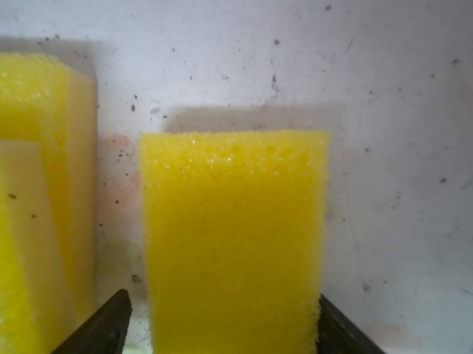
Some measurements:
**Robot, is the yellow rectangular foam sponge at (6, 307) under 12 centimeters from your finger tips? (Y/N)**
Y

